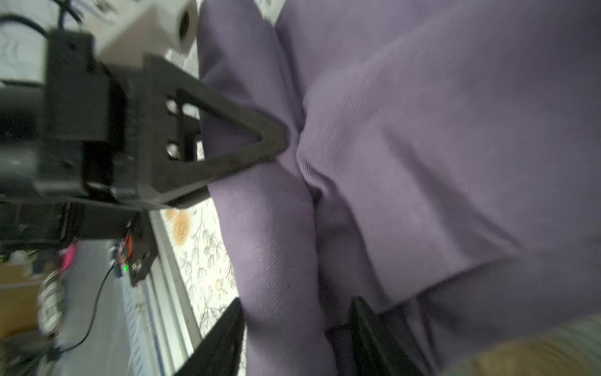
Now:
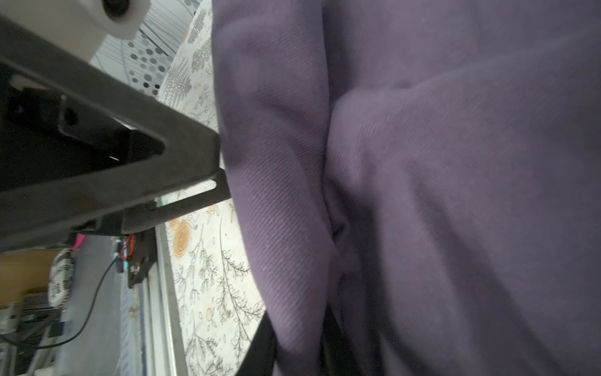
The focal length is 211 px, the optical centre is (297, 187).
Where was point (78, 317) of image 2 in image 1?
[77, 333]
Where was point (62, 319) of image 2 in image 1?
[58, 343]
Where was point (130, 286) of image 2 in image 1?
[134, 284]
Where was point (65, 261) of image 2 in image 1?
[55, 284]
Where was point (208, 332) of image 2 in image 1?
[220, 300]
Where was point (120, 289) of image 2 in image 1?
[121, 292]
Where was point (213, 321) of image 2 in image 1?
[223, 289]
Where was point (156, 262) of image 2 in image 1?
[157, 256]
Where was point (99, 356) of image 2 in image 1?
[107, 362]
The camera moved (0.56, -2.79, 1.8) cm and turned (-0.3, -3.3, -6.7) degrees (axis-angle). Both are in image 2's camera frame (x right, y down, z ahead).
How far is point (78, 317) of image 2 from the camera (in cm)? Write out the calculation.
Match in image 1: (77, 333)
Lens distortion: small, but non-square pixels can throw off triangulation
Estimated depth ≈ 47.0 cm
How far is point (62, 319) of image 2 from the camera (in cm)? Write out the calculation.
Match in image 1: (58, 343)
Lens distortion: small, but non-square pixels can throw off triangulation
Estimated depth ≈ 57.1 cm
